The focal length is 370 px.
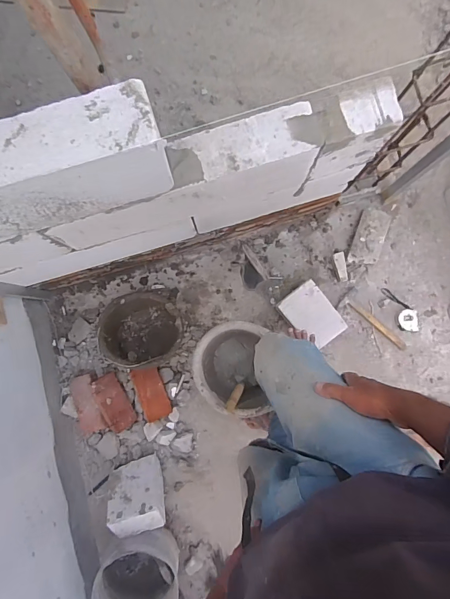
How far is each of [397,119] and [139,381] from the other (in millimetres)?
989

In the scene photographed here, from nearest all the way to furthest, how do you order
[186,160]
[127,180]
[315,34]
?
[127,180] < [186,160] < [315,34]

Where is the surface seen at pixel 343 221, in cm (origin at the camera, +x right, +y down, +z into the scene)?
(41.6, -27.1, 134.2)

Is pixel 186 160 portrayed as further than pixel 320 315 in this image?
No

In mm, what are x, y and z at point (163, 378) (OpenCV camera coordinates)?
(-216, 282, 1280)

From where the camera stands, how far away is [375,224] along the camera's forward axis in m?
1.300

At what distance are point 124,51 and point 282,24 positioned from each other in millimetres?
566

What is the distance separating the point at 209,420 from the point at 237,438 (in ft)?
0.420

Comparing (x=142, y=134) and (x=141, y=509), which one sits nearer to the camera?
(x=142, y=134)

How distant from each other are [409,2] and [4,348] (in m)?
1.754

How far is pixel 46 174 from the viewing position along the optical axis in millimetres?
550

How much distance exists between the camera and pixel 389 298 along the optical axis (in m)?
1.307

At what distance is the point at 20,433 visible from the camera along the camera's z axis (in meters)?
0.989

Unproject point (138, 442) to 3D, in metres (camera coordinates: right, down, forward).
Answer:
(-0.309, 0.514, 1.288)

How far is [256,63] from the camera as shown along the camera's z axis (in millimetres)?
1378

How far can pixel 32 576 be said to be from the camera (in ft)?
2.950

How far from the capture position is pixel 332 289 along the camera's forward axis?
51.91 inches

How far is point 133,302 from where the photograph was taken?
1177 mm

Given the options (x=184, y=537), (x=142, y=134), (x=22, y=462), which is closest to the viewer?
(x=142, y=134)

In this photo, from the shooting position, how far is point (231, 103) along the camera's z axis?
4.474 feet

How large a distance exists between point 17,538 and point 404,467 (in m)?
0.932

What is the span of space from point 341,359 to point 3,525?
111.6 centimetres

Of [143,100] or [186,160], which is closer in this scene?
[143,100]
